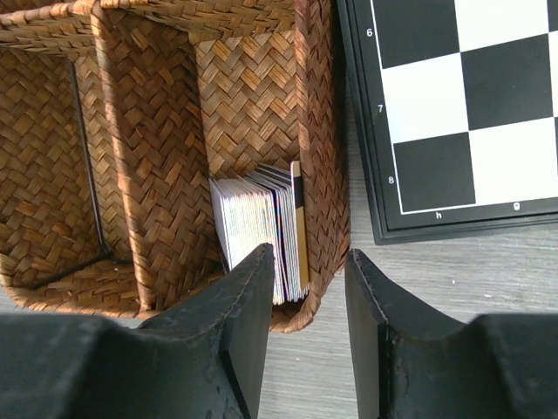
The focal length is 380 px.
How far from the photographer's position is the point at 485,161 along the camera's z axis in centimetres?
16.6

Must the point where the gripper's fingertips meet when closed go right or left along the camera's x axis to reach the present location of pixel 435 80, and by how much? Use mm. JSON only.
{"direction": "right", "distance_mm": 60}

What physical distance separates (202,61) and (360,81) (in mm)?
108

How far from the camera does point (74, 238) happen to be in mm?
268

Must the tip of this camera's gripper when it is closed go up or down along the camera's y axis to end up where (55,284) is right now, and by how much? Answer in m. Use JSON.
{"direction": "down", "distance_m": 0.028}

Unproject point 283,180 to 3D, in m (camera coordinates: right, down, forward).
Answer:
(0.003, -0.014, 0.182)

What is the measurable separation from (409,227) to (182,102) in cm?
14.8

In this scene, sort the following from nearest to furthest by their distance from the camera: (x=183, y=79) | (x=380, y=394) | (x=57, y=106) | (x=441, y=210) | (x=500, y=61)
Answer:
(x=380, y=394), (x=500, y=61), (x=441, y=210), (x=183, y=79), (x=57, y=106)

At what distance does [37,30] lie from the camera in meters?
0.202

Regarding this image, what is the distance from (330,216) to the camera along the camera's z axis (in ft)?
0.608

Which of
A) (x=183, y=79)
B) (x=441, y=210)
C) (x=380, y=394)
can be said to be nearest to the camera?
(x=380, y=394)

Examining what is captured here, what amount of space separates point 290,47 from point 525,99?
0.416 ft

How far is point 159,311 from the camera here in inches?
7.98

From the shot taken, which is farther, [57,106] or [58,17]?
[57,106]

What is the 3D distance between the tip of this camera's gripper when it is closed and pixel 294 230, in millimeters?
20

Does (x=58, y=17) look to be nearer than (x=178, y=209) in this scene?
Yes

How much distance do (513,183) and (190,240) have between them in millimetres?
178

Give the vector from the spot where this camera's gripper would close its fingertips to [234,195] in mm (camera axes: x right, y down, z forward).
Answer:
(-31, -24, 26)

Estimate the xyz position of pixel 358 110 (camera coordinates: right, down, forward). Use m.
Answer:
(0.039, -0.048, 0.180)

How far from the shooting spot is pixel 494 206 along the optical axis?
0.169m

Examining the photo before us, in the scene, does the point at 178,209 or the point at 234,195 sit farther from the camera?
the point at 178,209

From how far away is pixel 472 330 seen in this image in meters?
0.033

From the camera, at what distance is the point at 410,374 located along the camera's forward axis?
5.1 cm

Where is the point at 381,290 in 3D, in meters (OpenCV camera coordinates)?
(0.026, 0.021, 0.094)

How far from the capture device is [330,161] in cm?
18.5

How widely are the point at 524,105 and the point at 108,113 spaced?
185mm

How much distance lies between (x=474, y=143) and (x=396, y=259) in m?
0.090
